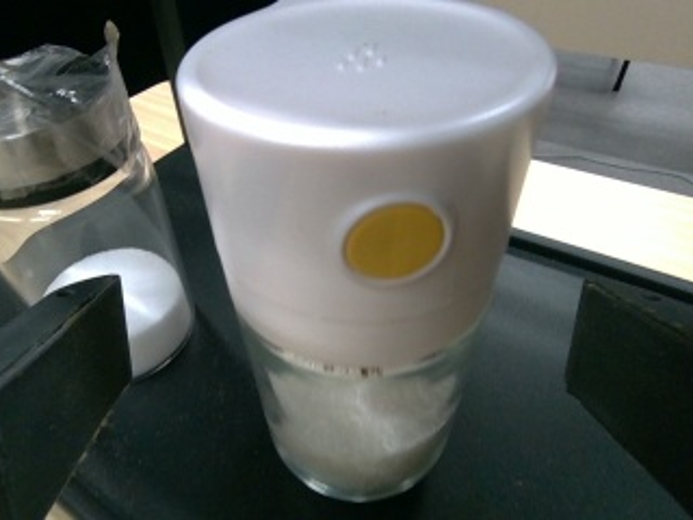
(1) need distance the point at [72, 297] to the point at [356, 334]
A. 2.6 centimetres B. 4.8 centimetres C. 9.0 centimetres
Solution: B
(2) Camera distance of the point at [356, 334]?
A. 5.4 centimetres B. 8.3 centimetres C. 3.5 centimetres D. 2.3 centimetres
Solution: B
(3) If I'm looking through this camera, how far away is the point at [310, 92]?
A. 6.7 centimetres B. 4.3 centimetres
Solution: A
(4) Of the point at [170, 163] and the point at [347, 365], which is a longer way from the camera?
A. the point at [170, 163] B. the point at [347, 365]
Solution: A
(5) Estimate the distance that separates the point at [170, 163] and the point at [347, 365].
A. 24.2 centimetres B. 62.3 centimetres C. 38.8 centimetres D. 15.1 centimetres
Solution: A
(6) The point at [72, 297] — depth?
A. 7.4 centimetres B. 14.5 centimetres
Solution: A
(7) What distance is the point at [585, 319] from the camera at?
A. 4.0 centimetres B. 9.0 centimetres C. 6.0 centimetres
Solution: B
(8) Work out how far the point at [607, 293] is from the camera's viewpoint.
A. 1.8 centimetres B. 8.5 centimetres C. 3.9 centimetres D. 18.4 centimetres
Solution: B
